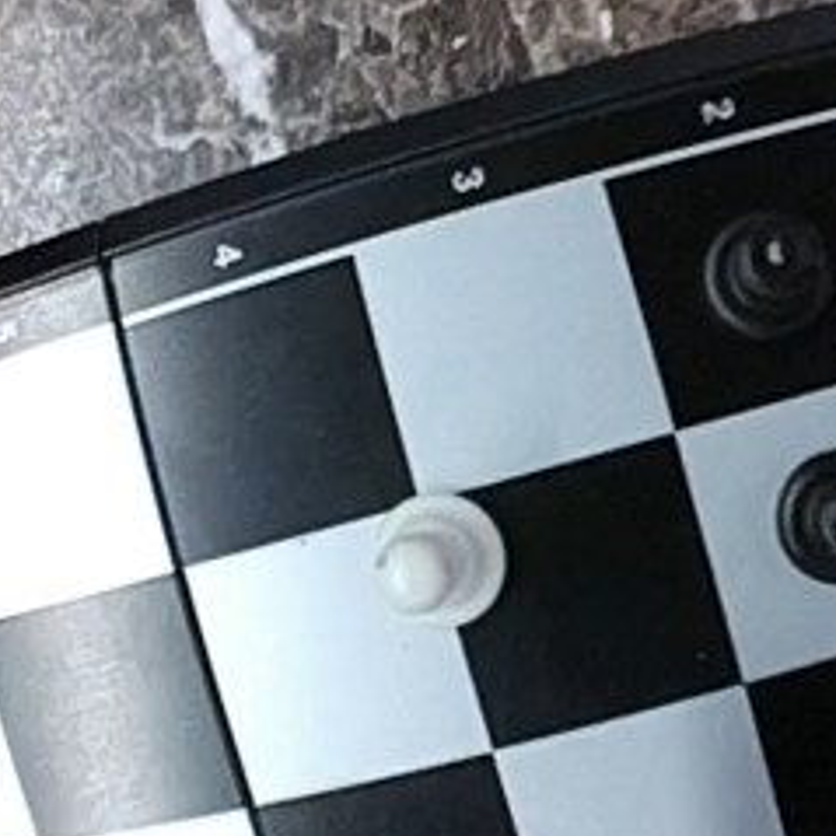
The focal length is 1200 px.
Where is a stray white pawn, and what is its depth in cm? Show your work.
Pixel: (435, 564)
Opposite edges: (440, 494), (440, 624)
Span in the image = 624 - 494 = 130 px
Real span ≈ 1.6 cm
Distance from the camera = focal length × real span / span in the image = 1200 × 1.6 / 130 = 14.8 cm
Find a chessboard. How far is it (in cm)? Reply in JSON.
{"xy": [243, 404], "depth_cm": 14.5}
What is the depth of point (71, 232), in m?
0.148
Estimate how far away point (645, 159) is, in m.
0.144
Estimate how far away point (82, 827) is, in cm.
14.4
